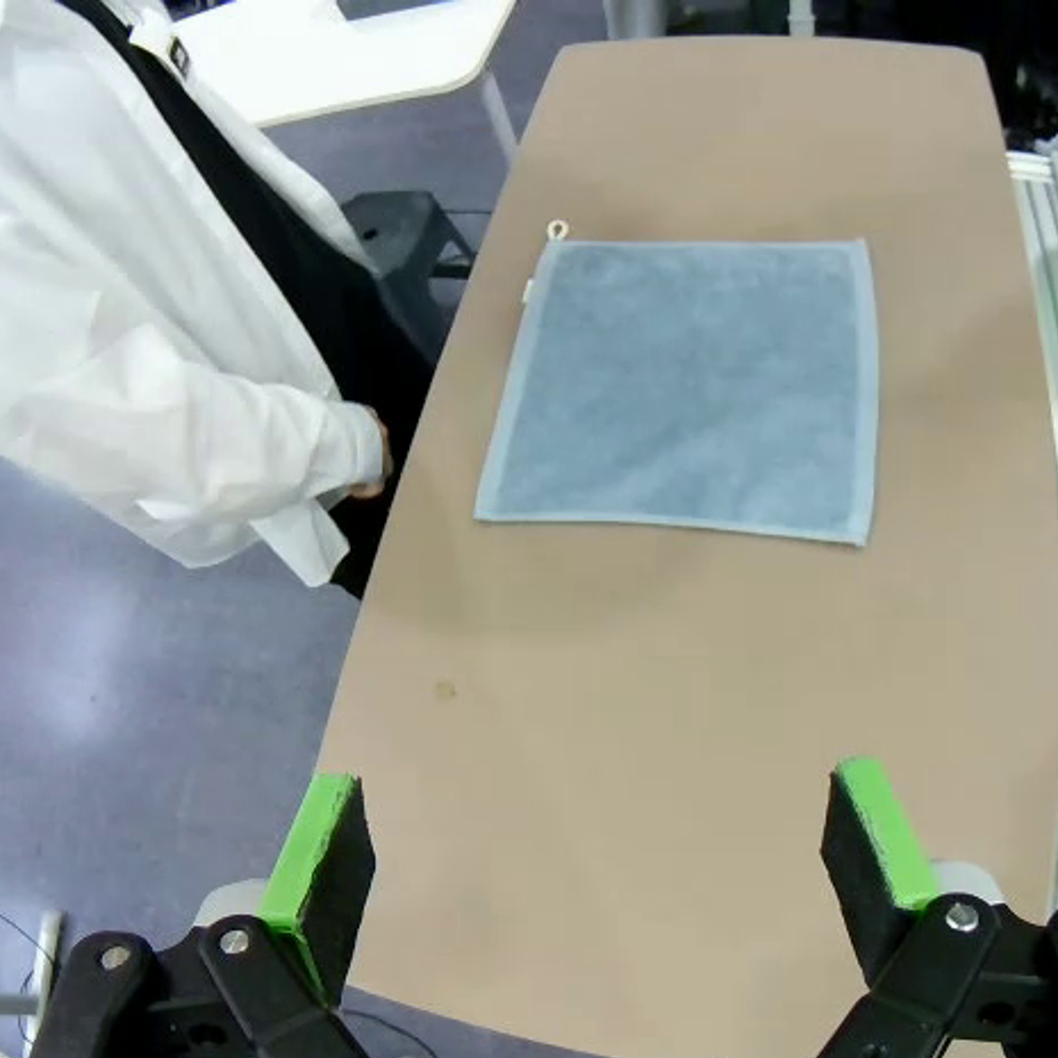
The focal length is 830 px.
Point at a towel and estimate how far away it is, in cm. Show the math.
Location: (692, 385)
Endpoints: (509, 371), (877, 394)
Span in the image = √((877 − 509)² + (394 − 371)²) = 369 px
Actual span ≈ 35.2 cm
Distance from the camera = focal length × actual span ÷ span in the image = 830 × 35.2 ÷ 369 = 79.2 cm
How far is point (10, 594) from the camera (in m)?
2.022
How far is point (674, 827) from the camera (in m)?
0.593
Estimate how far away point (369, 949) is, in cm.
59.4
